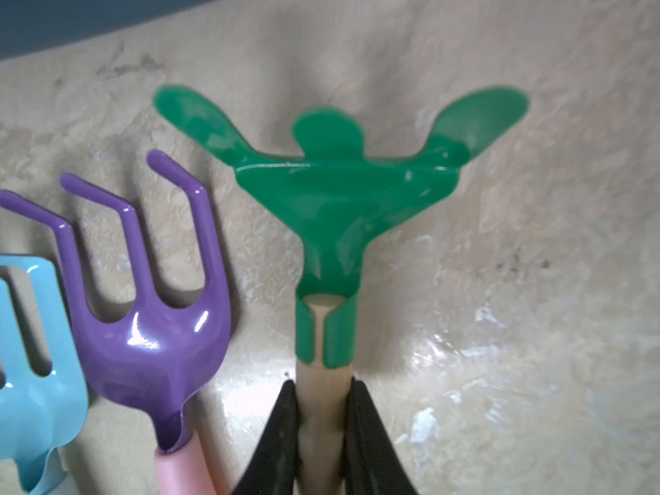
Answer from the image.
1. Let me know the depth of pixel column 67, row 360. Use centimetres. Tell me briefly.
Roughly 12.6 cm from the viewpoint.
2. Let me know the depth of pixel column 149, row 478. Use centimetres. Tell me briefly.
Roughly 13.6 cm from the viewpoint.
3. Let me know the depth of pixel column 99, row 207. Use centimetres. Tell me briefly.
Roughly 11.9 cm from the viewpoint.
